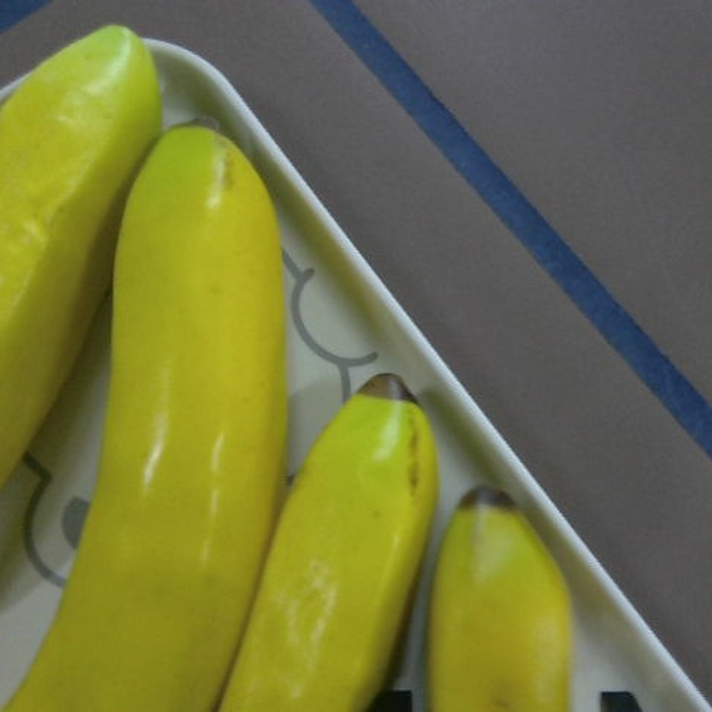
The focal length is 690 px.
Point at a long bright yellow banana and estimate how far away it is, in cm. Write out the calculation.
Position in the image: (347, 548)
Endpoints: (277, 533), (414, 576)
Size in pixels = √((414 - 277)² + (576 - 533)²) = 144 px
Real size ≈ 3.1 cm
Distance from the camera = focal length · real size / size in pixels = 690 · 3.1 / 144 = 14.9 cm
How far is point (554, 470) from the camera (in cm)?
18.3
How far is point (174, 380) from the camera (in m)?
0.151
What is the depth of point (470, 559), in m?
0.145
